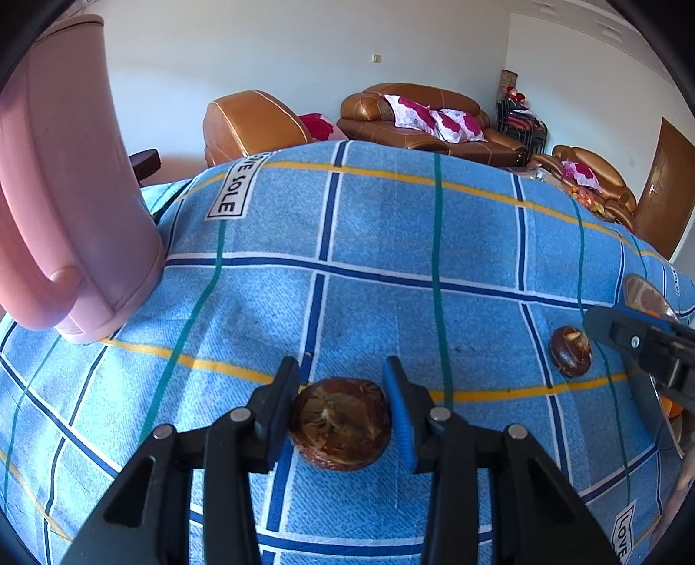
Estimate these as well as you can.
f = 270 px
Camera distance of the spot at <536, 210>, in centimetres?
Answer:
Around 17.7 cm.
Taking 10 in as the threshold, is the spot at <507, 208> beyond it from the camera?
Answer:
No
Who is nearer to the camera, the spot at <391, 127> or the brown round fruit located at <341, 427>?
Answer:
The brown round fruit located at <341, 427> is nearer.
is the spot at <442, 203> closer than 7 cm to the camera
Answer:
No
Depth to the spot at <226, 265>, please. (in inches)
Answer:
I'd say 7.0 in.
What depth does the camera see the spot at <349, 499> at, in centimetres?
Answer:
Roughly 9.1 cm from the viewpoint.
